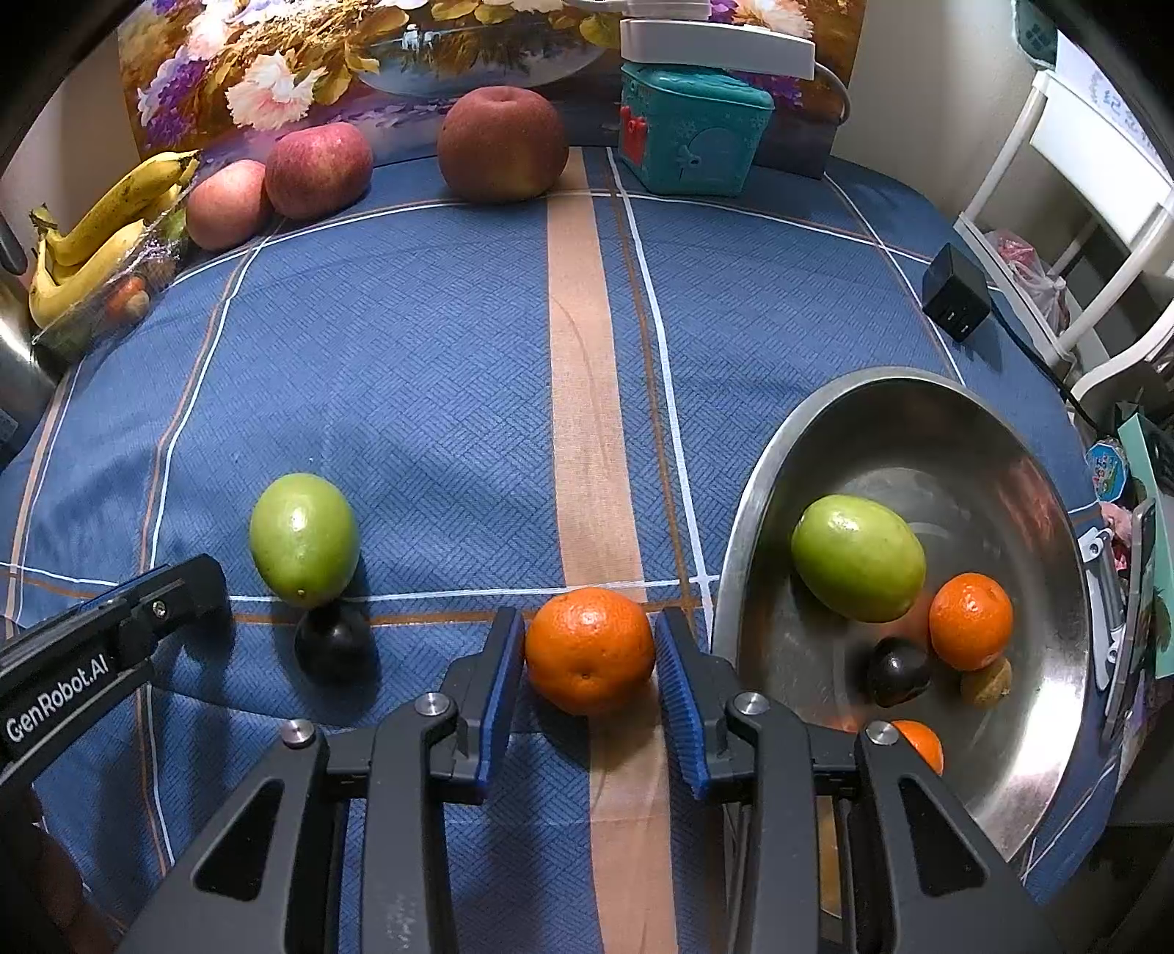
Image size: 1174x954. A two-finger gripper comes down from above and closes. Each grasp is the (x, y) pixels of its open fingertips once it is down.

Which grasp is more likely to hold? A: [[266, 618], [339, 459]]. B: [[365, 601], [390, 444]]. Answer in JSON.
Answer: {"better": "A", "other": "finger_hits_object"}

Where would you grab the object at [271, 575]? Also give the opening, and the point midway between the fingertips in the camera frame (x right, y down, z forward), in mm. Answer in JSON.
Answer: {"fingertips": [[316, 633], [338, 476]], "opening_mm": 55, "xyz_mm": [-86, 16, 131]}

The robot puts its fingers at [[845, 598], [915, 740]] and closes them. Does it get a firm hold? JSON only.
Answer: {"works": false, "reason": "blocked"}

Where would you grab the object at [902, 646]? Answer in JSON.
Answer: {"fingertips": [[824, 690], [933, 656]]}

